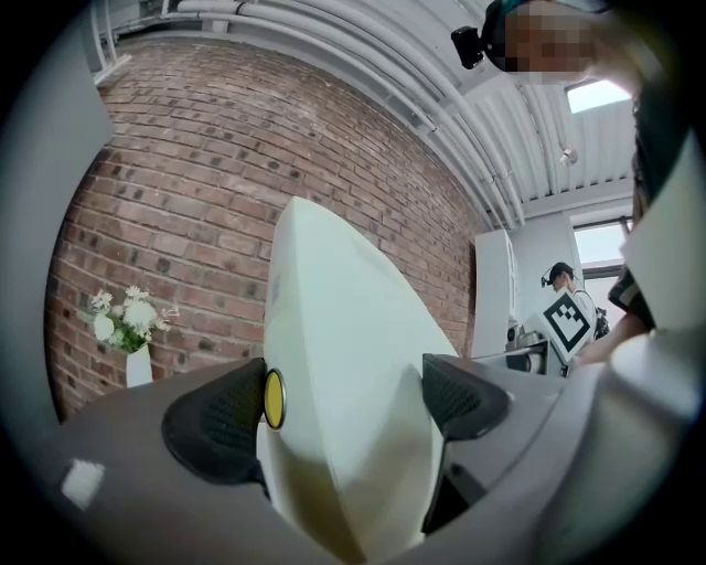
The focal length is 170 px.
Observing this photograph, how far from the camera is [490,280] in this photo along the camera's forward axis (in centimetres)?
103.3

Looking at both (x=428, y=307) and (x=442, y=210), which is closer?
(x=428, y=307)

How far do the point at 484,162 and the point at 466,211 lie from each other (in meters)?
0.500

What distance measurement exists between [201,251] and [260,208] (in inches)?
8.40

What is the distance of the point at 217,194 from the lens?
15.05 inches

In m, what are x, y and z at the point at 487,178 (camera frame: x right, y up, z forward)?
(1.294, 0.967, 1.158)

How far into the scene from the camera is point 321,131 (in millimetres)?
577

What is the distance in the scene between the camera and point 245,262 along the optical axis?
1.383 feet

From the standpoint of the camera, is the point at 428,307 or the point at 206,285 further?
the point at 428,307

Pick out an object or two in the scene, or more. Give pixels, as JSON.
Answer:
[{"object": "board", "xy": [342, 386]}]

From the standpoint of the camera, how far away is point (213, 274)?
1.229ft

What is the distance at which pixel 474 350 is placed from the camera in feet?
3.304

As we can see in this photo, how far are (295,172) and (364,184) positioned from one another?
0.305 m

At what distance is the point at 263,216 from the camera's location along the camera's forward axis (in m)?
0.453

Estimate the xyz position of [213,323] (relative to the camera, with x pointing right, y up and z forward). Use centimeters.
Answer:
(-36.4, -11.6, 36.4)

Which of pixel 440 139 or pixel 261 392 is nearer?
pixel 261 392

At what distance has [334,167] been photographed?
0.597 metres

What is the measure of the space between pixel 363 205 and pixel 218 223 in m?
0.526
